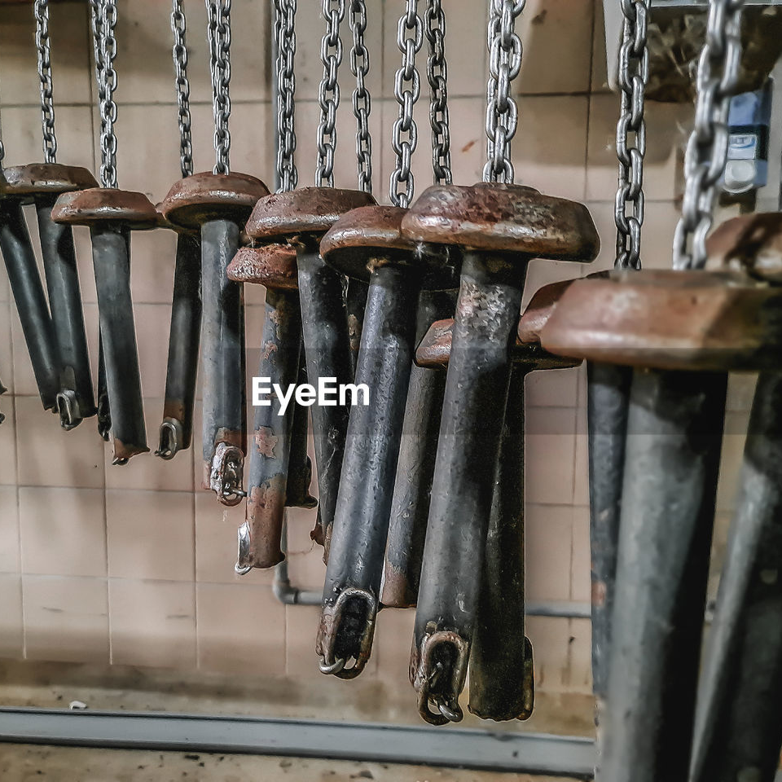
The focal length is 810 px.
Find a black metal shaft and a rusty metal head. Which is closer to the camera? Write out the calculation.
Black metal shaft: pixel (464, 482), depth ≈ 63.1 cm
Rusty metal head: pixel (687, 323), depth ≈ 41.8 cm
Compare the depths: 41.8 < 63.1
Closer to the camera: rusty metal head
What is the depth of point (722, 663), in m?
0.463
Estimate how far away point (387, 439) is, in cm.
72.3
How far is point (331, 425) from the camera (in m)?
0.825
